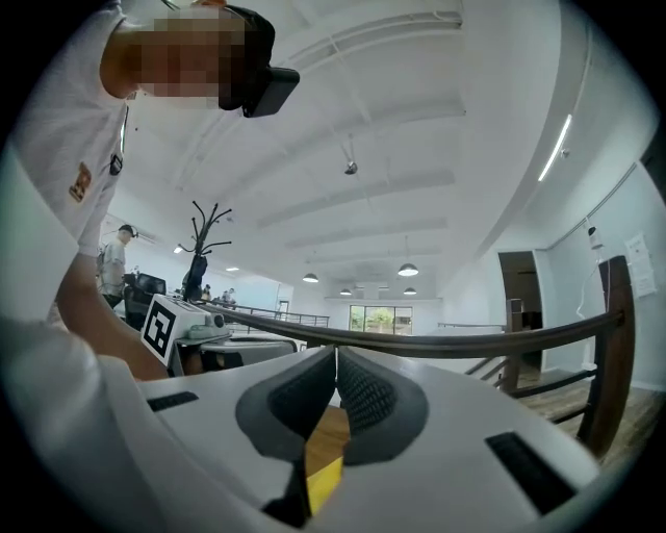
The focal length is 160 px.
Let me know how far beyond pixel (424, 200) pixel (373, 290) sits along the viewing direction.
=> Approx. 4.60 m.
From where this photo was taken, how far away is pixel (437, 146)?
=> Approx. 2.30 m.
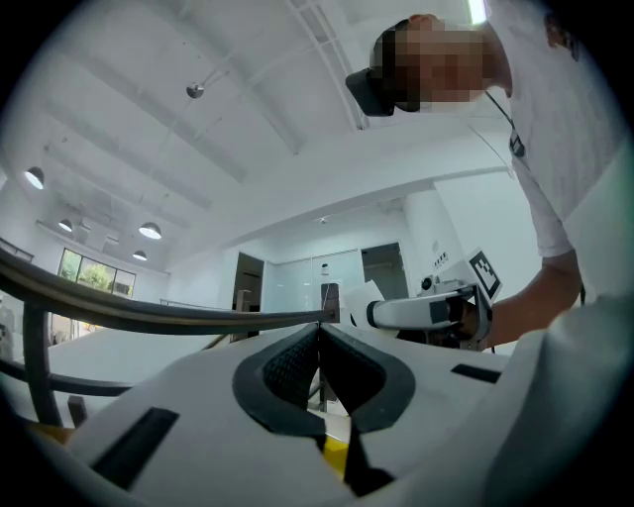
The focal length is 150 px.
From where this photo was taken, how far away is pixel (234, 259)?
=> Approx. 3.69 m.
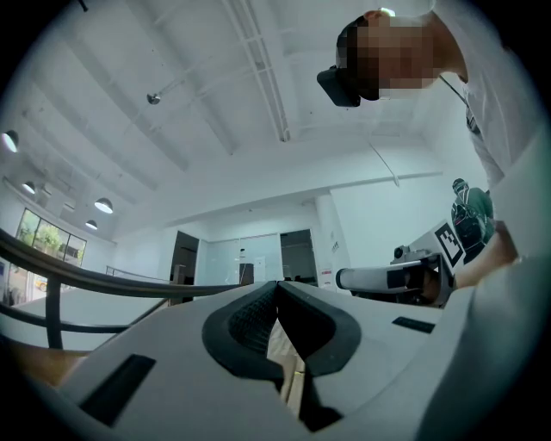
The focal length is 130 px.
From where this photo was taken, how far away is pixel (366, 180)?
=> Approx. 1.99 m.
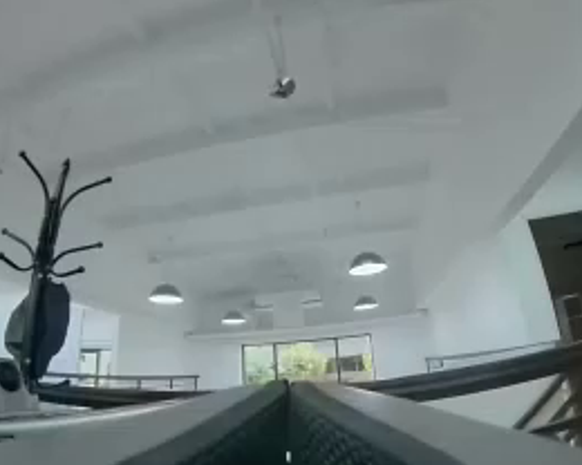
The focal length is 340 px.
From where this photo was taken, how far away is pixel (399, 238)?
=> Approx. 7.69 m.
